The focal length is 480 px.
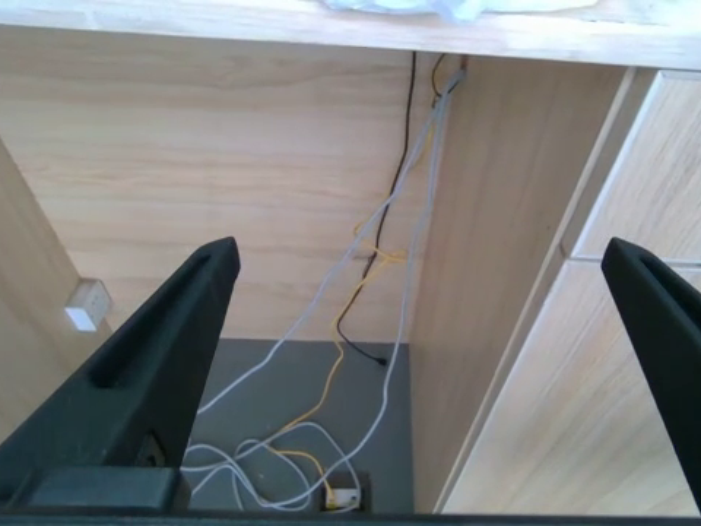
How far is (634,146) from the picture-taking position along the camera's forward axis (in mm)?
265

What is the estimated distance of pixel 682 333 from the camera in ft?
0.304

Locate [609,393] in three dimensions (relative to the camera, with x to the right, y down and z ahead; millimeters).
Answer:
(272, 138, 484)

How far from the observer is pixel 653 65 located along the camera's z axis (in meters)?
0.228

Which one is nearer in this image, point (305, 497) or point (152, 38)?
point (152, 38)

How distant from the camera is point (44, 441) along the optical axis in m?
0.074

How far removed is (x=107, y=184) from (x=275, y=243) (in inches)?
12.84

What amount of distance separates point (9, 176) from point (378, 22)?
92.0cm

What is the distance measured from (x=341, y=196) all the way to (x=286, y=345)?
1.532 ft

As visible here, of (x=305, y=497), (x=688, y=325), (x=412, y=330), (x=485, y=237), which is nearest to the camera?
(x=688, y=325)

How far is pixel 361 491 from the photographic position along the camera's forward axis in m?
1.008

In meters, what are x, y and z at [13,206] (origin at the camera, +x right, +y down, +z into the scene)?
(-0.604, -0.101, 0.926)

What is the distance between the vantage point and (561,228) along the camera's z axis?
0.340 metres

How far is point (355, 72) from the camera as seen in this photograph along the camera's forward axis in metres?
0.756

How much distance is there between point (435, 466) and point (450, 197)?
43.5cm

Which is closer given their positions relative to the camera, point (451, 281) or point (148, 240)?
point (451, 281)

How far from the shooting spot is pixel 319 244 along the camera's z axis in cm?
101.7

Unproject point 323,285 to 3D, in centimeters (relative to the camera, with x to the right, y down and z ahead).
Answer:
(-5.9, 5.4, 110.3)

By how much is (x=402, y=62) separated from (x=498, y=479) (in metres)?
0.616

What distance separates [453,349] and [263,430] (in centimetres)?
58.5

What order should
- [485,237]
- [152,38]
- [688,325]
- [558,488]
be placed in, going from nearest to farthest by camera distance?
[688,325], [485,237], [558,488], [152,38]

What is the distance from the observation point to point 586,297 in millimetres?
367

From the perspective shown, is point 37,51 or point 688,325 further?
point 37,51
